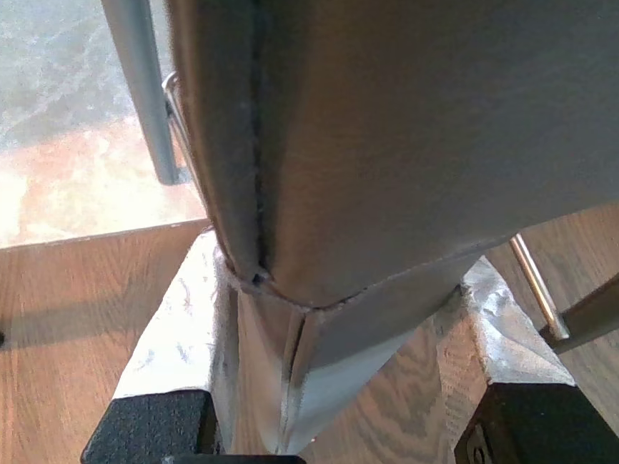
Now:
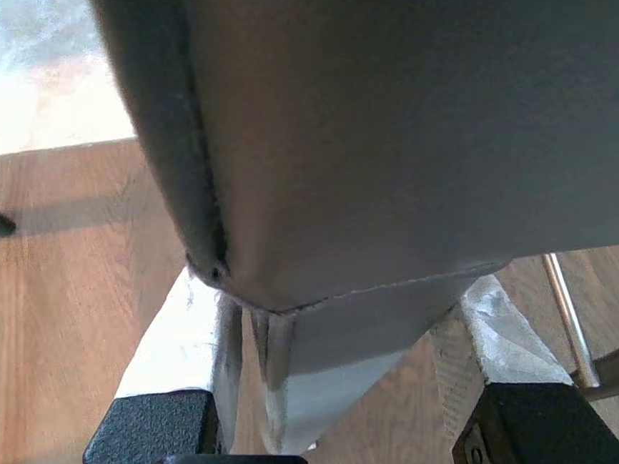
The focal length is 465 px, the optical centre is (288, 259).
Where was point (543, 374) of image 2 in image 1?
on the gripper
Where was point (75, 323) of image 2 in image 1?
[70, 455]
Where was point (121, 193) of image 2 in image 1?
[122, 296]
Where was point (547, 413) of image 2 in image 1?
on the gripper
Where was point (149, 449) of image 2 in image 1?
on the gripper
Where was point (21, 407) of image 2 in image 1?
out of view
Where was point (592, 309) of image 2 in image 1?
out of view
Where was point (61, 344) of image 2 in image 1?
out of view
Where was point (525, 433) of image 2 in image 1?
on the gripper
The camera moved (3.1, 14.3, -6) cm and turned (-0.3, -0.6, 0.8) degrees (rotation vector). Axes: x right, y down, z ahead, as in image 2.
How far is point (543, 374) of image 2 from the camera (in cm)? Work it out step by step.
In image 1: it moves with the camera, so can't triangulate
Depth: about 8.0 cm
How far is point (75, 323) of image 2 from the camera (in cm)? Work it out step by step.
In image 1: (70, 455)
Lens distortion: small
Without the rotation = (70, 455) rotated by (0.3, 0.6, -0.8) degrees = (79, 454)
Parallax in y = 454 - 323 = 131 px
Pixels from centre = 454 - 259 = 195 px
Depth = (focal length * move down - pixels from centre * move ahead) / parallax = (465 * 14.3 - 195 * (-6)) / 131 = (6649.5 - (-1170)) / 131 = 7819.5 / 131 = 59.7 cm
